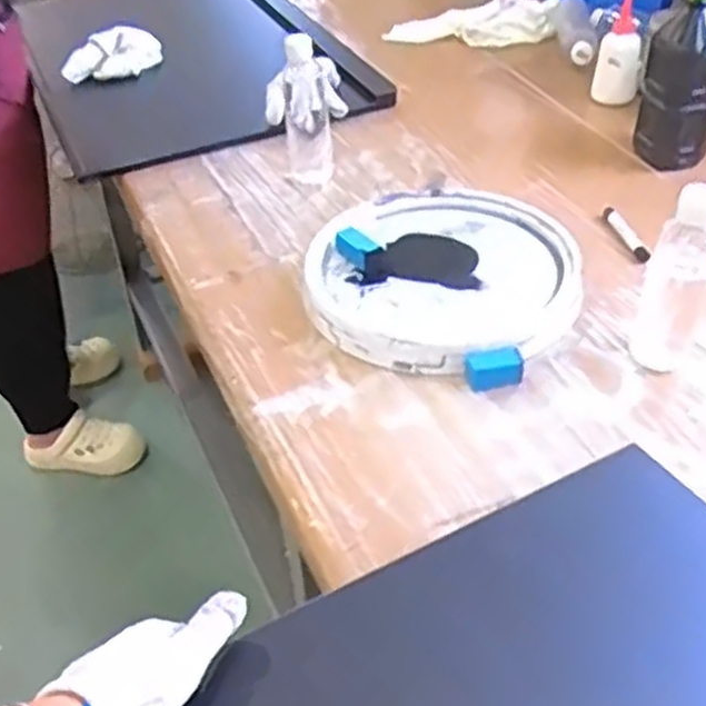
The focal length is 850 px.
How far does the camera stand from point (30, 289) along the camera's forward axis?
1.571m

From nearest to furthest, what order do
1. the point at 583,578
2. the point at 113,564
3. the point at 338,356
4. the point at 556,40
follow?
the point at 583,578 → the point at 338,356 → the point at 556,40 → the point at 113,564

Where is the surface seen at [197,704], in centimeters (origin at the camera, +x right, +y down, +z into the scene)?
(-10.0, 22.5, 53.7)

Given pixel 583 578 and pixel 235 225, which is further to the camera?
pixel 235 225

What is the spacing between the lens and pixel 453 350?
0.851 metres

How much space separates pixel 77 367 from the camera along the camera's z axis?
2040mm

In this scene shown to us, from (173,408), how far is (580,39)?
1088mm

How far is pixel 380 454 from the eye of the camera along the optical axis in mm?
783

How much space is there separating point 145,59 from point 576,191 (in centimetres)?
73.7

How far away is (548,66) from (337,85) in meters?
0.389

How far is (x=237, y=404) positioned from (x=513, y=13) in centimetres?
101.0

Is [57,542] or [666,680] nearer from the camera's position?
[666,680]

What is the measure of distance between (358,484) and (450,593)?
16.7 centimetres

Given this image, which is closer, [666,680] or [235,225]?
[666,680]

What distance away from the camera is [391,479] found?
75.9cm

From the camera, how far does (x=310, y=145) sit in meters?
1.144

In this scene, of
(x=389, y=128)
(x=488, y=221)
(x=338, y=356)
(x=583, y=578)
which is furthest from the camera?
(x=389, y=128)

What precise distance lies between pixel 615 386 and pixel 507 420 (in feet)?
0.413

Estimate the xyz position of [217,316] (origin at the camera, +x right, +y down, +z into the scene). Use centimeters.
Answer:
(-15.1, -4.1, 94.6)

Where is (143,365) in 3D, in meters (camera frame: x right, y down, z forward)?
(-0.505, 0.030, 2.047)

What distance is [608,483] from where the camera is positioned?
689 mm

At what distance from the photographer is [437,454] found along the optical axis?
0.779 metres

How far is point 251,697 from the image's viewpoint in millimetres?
546
